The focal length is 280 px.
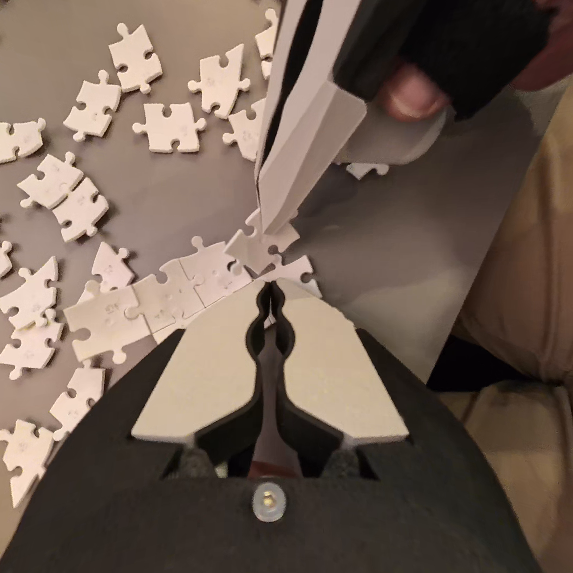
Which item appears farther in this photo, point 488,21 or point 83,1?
point 83,1

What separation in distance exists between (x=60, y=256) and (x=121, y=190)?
0.167ft

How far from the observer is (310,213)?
153 millimetres

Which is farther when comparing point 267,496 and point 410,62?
point 410,62

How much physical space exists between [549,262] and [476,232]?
9.6 cm

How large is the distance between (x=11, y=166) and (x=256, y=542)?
0.227 m

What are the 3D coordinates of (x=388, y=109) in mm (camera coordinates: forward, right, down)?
(97, 32, -56)

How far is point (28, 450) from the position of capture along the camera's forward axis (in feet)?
0.454

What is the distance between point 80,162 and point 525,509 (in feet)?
1.101

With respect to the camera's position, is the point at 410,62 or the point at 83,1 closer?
the point at 410,62

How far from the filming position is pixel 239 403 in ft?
0.221

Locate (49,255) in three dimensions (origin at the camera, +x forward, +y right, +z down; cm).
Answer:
(15.5, -13.5, -1.7)

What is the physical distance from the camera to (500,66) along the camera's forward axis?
3.31 inches

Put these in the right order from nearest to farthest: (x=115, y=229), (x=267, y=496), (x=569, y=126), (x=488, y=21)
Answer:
1. (x=267, y=496)
2. (x=488, y=21)
3. (x=115, y=229)
4. (x=569, y=126)

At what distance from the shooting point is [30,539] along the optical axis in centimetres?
4.2

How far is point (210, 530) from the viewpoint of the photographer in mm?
42

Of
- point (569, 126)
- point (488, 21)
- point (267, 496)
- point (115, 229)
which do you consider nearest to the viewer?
point (267, 496)

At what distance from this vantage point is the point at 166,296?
0.135 m

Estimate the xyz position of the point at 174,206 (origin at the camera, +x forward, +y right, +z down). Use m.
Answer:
(0.156, -0.062, -0.043)

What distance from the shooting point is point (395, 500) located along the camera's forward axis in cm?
4.8

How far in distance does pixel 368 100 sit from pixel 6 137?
0.205 meters

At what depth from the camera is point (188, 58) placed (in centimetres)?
16.7

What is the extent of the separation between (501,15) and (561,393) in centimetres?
25.0
